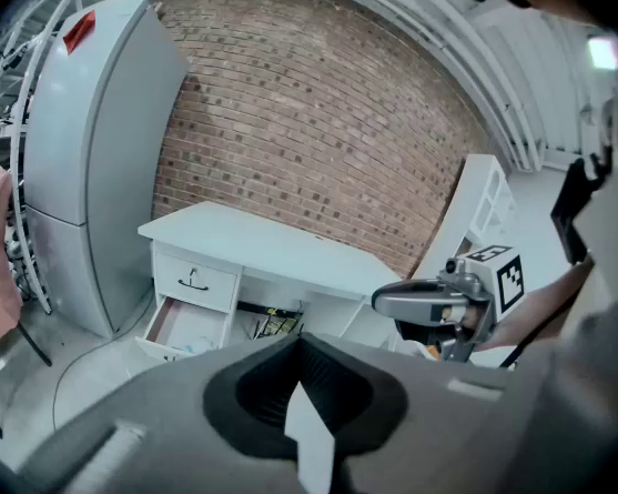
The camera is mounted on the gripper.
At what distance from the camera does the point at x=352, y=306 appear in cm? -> 74.0 centimetres.
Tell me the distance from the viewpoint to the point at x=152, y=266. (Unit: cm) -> 94.4 centimetres.
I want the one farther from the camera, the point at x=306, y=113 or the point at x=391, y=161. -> The point at x=391, y=161.
